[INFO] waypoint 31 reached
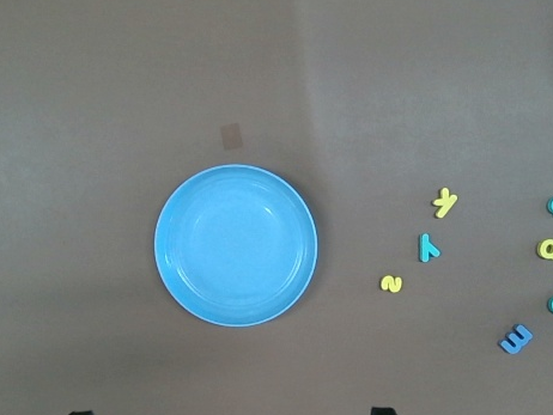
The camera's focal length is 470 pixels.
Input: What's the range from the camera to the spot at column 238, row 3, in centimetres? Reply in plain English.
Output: The photo places the spot at column 238, row 3 at a depth of 57.5 cm.
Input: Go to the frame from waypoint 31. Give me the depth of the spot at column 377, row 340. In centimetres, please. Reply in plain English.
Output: The estimated depth of the spot at column 377, row 340 from the camera is 58.5 cm.
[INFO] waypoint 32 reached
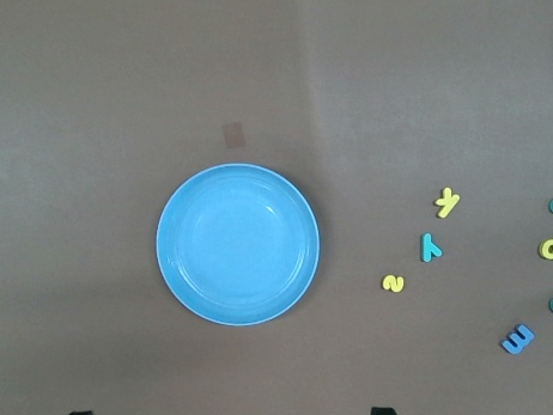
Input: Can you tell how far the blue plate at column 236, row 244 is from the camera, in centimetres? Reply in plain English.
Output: Relative to the camera, the blue plate at column 236, row 244 sits at a depth of 57.6 cm.
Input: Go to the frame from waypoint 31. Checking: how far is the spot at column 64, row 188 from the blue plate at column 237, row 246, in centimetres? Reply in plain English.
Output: The real-world distance between the spot at column 64, row 188 and the blue plate at column 237, row 246 is approximately 23.1 cm.
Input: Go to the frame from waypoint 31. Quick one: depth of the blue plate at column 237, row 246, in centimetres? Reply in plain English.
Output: The distance from the camera to the blue plate at column 237, row 246 is 57.6 cm.
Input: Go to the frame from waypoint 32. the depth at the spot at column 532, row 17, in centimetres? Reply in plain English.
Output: The spot at column 532, row 17 lies at roughly 57.5 cm from the camera.
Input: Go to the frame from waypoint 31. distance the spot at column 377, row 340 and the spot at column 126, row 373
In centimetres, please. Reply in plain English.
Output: The Euclidean distance from the spot at column 377, row 340 to the spot at column 126, row 373 measures 32.9 cm.
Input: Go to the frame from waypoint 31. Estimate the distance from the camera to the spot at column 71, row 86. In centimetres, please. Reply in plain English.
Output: The distance between the lens and the spot at column 71, row 86 is 57.7 cm.
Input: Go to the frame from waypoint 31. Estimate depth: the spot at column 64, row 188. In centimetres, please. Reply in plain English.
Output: The camera sees the spot at column 64, row 188 at a depth of 58.0 cm.
